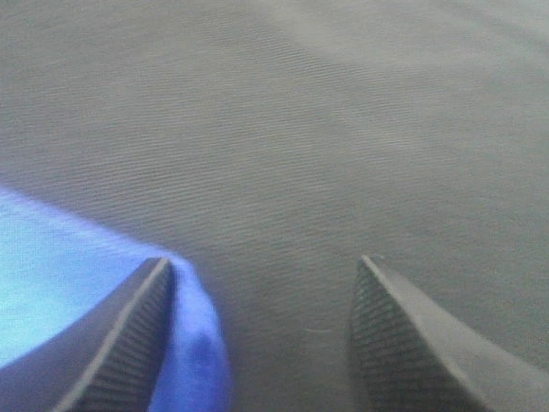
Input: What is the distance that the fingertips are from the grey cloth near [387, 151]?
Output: ~11.3 centimetres
